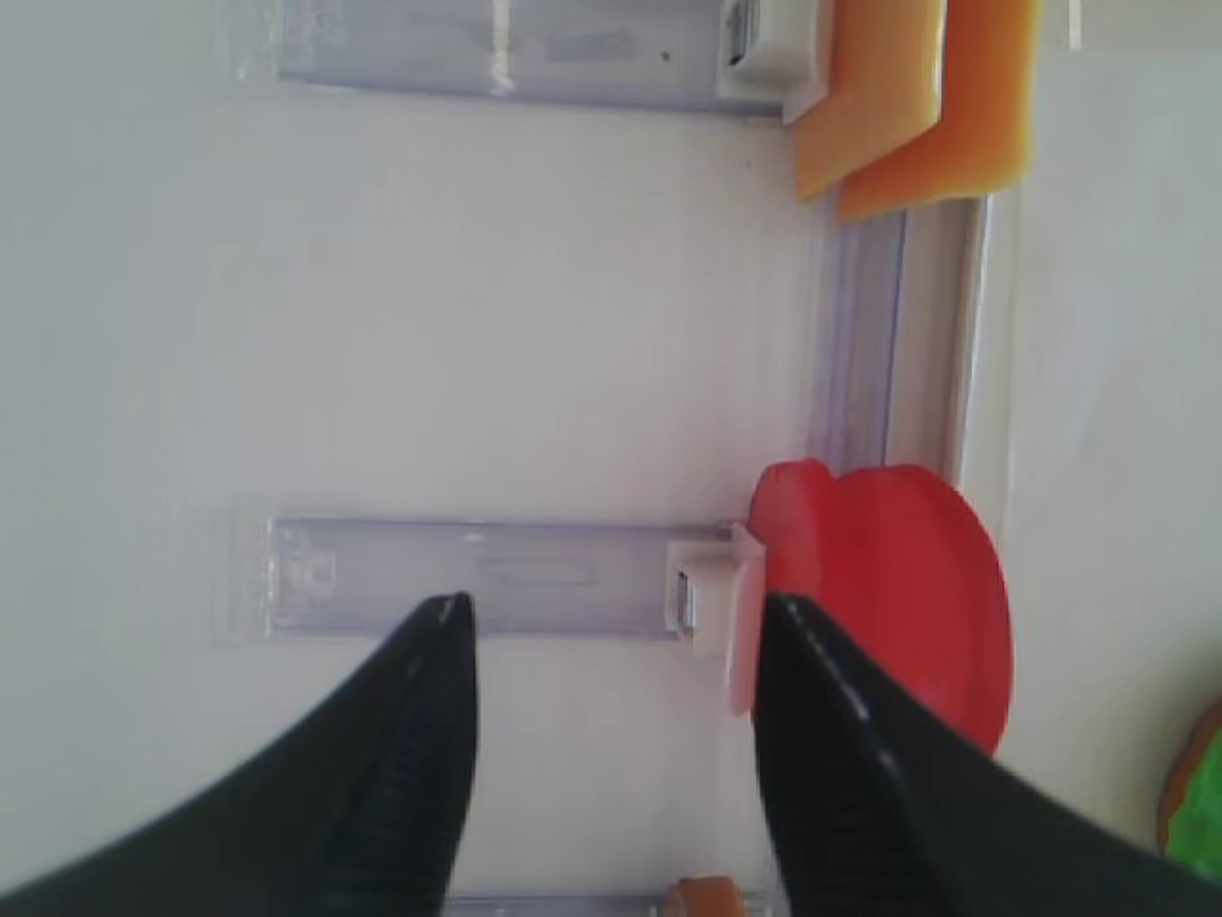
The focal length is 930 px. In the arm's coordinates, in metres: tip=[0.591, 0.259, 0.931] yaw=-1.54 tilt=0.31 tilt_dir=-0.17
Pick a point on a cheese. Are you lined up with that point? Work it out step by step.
Cheese: pixel (917, 98)
Spot straight below the gripper: (577, 476)
Gap right in the image ~ 0.064 m
Gap up in the image ~ 0.084 m
Image right, in the arm's axes = (cos(yaw), sin(yaw)) = (cos(-1.54), sin(-1.54)) = (0.031, -1.000)
Image up, in the arm's axes = (-sin(yaw), cos(yaw)) = (1.000, 0.031)
Move = gap right * image right + gap up * image up = 0.064 * (0.031, -1.000) + 0.084 * (1.000, 0.031) = (0.086, -0.061) m
Target = tip + move = (0.591, 0.259) + (0.086, -0.061) = (0.677, 0.198) m
Distance to move = sqrt(0.086**2 + (-0.061)**2) = 0.105 m
Lined up (within 0.02 m)? 0.105 >= 0.02, so no
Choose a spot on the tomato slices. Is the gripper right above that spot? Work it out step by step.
Tomato slices: pixel (898, 595)
Spot straight below the gripper: (577, 476)
Gap right in the image ~ 0.070 m
Gap up in the image ~ -0.019 m
Image right, in the arm's axes = (cos(yaw), sin(yaw)) = (cos(-1.54), sin(-1.54)) = (0.031, -1.000)
Image up, in the arm's axes = (-sin(yaw), cos(yaw)) = (1.000, 0.031)
Move = gap right * image right + gap up * image up = 0.070 * (0.031, -1.000) + (-0.019) * (1.000, 0.031) = (-0.017, -0.071) m
Target = tip + move = (0.591, 0.259) + (-0.017, -0.071) = (0.574, 0.188) m
Distance to move = sqrt((-0.017)**2 + (-0.071)**2) = 0.073 m
Lined up (within 0.02 m)? 0.073 >= 0.02, so no
